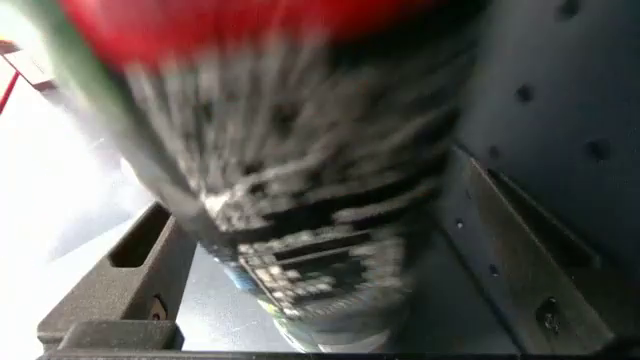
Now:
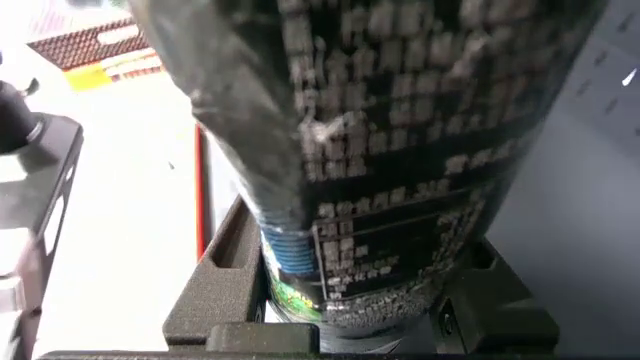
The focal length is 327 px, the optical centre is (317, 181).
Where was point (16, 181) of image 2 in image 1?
out of view
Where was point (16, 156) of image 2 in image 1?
out of view
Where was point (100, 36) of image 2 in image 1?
out of view
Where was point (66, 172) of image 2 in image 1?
out of view
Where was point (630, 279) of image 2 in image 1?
out of view
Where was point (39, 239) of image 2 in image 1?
out of view
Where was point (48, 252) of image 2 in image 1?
out of view
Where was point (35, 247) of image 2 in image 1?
out of view
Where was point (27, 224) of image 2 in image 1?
out of view
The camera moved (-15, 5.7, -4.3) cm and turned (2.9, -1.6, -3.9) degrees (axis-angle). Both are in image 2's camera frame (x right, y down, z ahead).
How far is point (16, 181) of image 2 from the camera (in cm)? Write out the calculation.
In image 1: out of view, so can't triangulate
Depth: about 38.8 cm
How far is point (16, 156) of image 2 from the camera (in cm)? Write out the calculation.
In image 1: out of view, so can't triangulate
Depth: about 39.9 cm
